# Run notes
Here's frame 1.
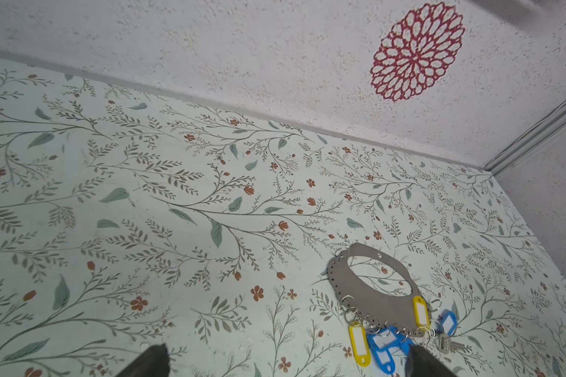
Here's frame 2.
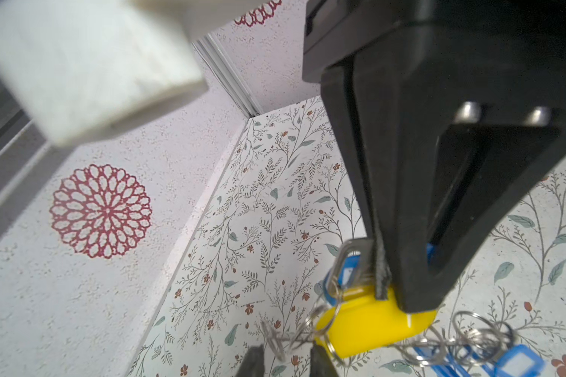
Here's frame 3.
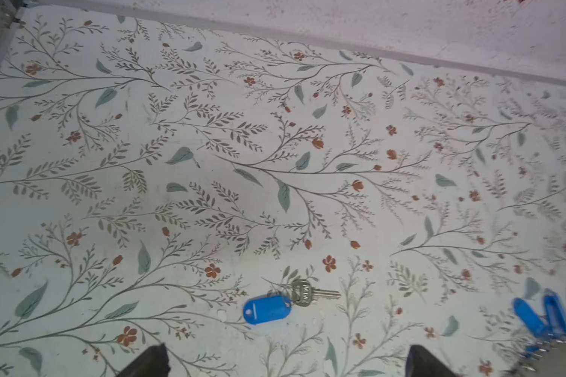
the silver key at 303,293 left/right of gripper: right
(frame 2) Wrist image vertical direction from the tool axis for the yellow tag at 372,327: up
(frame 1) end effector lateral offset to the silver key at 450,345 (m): right 0.24
